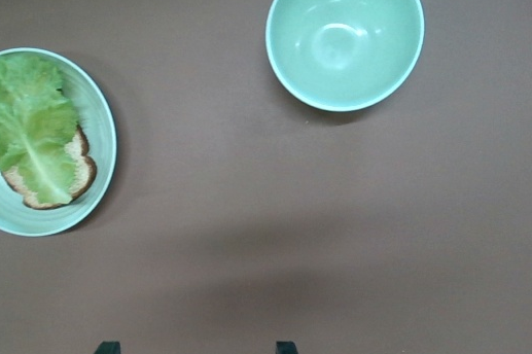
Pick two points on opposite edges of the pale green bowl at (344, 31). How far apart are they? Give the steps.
Physical size ≈ 13.5 cm
Opposite edges: (266, 34), (423, 34)
Size in pixels = 423 - 266 = 157 px
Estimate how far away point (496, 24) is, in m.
0.38
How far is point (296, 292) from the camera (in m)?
0.43
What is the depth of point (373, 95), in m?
0.37
